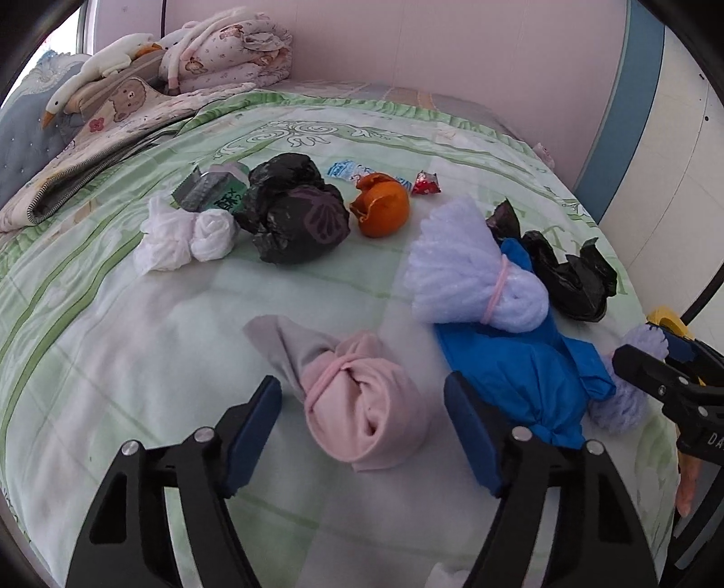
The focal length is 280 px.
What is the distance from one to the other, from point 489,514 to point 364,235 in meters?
0.19

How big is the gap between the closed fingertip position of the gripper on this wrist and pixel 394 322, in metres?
0.04

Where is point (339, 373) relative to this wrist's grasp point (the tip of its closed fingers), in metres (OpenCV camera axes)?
(-0.008, -0.011, -0.030)

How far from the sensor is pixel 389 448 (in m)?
0.09

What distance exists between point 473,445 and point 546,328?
8.7cm

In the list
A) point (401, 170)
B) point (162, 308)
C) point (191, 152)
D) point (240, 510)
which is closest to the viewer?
point (240, 510)

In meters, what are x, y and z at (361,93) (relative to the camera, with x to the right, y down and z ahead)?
(-0.005, -0.826, 0.836)

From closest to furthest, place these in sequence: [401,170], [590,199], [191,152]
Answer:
1. [401,170]
2. [191,152]
3. [590,199]

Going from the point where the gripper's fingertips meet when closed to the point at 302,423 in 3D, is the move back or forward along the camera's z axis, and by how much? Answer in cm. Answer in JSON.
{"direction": "back", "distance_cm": 1.8}

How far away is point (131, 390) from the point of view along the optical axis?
10.5 cm

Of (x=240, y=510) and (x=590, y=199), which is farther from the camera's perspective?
(x=590, y=199)

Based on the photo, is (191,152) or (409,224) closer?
(409,224)

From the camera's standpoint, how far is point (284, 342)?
0.11 meters

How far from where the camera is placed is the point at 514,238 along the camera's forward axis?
0.531 ft

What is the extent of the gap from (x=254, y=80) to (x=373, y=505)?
57.33 inches

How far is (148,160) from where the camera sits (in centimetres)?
30.9

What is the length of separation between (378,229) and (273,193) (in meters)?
0.08

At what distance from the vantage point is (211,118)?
0.49m

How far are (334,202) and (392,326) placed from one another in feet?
0.28

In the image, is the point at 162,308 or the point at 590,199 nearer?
the point at 162,308

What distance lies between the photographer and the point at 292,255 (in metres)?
0.16

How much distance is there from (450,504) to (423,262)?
10.9cm

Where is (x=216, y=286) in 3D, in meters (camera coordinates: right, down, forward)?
(-0.093, -0.014, 0.159)

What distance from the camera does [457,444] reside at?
0.11 meters

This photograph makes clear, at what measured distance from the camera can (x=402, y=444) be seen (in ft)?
0.31

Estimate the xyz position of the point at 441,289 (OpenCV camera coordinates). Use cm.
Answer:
(3.5, -0.8, 11.9)

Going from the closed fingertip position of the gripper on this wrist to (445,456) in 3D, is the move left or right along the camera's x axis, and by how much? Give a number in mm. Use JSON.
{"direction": "right", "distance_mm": 37}
